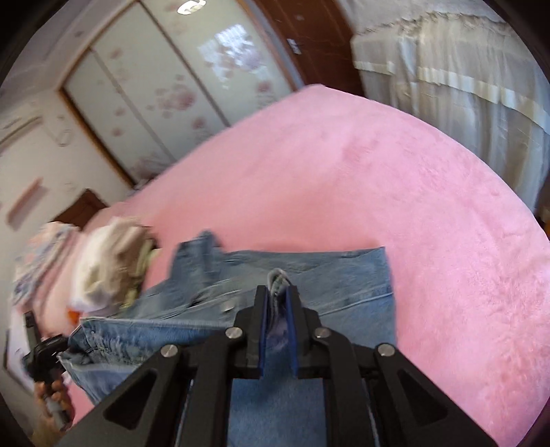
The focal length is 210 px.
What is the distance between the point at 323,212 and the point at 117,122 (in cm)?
247.2

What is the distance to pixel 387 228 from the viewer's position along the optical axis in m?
0.26

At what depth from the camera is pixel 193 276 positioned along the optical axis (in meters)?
0.39

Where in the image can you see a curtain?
[463,86]

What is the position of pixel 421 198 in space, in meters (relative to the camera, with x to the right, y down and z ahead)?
(0.217, -0.056, 0.255)

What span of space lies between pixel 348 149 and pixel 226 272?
0.36 metres

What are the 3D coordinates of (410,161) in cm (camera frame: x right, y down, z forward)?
(24.4, -13.6, 30.8)

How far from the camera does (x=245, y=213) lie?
1.486 feet

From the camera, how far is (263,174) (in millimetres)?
530

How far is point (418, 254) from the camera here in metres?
0.21

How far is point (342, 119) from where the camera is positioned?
0.54 metres

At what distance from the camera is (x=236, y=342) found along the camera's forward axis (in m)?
0.07

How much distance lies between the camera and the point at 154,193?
3.631ft

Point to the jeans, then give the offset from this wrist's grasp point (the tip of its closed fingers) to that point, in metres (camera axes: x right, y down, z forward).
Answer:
[326, 275], offset (0.063, 0.013, 0.128)

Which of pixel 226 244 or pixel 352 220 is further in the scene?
pixel 226 244

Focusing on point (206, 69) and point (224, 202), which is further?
point (206, 69)

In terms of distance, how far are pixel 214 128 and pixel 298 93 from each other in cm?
107.2

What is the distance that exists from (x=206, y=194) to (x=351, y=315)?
58.1 cm

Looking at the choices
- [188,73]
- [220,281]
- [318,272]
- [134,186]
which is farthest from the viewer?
[134,186]
